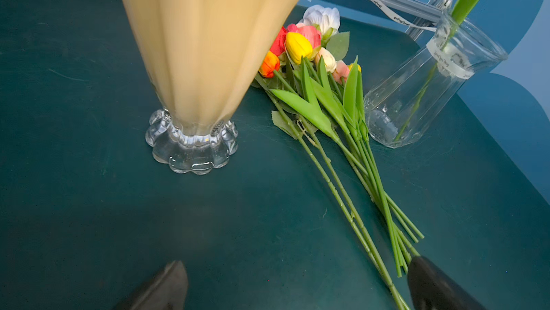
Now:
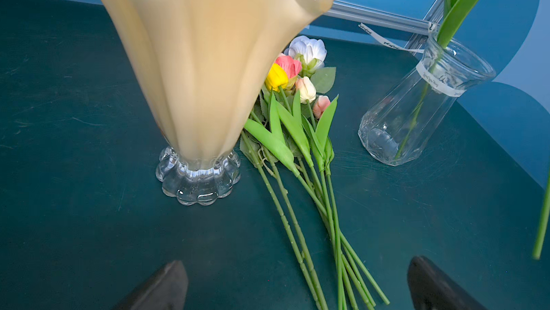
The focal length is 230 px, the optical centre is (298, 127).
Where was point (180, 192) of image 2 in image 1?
[173, 159]
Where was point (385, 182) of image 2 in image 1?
[383, 164]
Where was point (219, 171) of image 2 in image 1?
[216, 139]
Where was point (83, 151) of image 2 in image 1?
[62, 108]
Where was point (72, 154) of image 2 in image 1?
[49, 110]
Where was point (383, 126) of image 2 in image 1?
[383, 108]
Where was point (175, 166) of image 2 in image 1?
[168, 131]
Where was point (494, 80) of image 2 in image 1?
[493, 71]
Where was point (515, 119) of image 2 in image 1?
[508, 112]
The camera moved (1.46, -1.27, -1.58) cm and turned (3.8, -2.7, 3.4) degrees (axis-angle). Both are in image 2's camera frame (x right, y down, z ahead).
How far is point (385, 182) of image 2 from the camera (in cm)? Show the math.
Same point in image 1: (383, 164)
Lens distortion: small
Without the rotation = (383, 164) rotated by (-3.8, 2.7, -3.4) degrees = (399, 175)
Parallax in x = 399 - 385 = 14 px
Pixels from centre = 399 - 298 = 101 px
Depth = (focal length * move right - pixels from centre * move ahead) / parallax = (230 * 1.46 - 101 * (-1.58)) / 14 = (335.8 - (-159.58)) / 14 = 495.38 / 14 = 35.4 cm
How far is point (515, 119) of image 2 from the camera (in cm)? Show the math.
Same point in image 1: (508, 112)
Lens distortion: small
Without the rotation = (508, 112) rotated by (-3.8, 2.7, -3.4) degrees = (527, 114)
Parallax in x = 527 - 515 = 12 px
Pixels from centre = 527 - 298 = 229 px
Depth = (focal length * move right - pixels from centre * move ahead) / parallax = (230 * 1.46 - 229 * (-1.58)) / 12 = (335.8 - (-361.82)) / 12 = 697.62 / 12 = 58.1 cm
